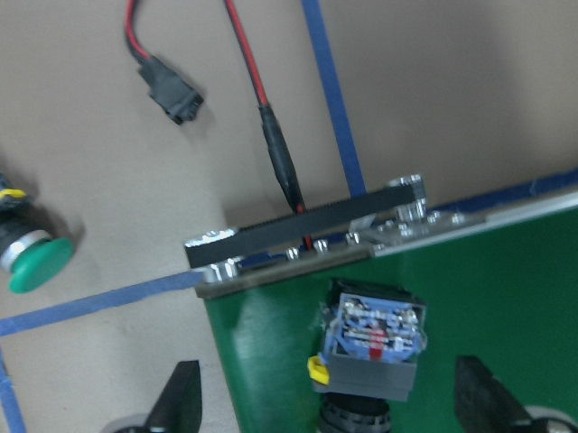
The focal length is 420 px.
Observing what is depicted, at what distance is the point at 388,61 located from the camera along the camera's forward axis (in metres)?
0.249

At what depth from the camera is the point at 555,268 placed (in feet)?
0.623

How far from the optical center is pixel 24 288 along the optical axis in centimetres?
22.3

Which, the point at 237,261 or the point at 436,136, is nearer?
the point at 237,261

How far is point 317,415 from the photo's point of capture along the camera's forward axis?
0.190 m

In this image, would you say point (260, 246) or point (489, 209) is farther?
point (489, 209)

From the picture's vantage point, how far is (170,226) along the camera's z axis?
0.821 ft

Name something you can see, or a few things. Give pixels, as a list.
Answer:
- red wire (251, 63)

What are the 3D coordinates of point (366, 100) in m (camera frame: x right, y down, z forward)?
(0.045, -0.070, 0.250)

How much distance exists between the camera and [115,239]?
9.83 inches

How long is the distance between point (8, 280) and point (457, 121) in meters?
0.286

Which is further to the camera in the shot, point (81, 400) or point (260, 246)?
point (81, 400)

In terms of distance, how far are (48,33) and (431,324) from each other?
25.8 cm

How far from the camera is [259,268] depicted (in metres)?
0.188

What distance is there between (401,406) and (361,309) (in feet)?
0.172

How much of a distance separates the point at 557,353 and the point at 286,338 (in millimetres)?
126

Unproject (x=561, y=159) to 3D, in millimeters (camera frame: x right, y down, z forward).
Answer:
(167, -37, 259)

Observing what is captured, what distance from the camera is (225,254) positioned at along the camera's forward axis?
18.2 centimetres
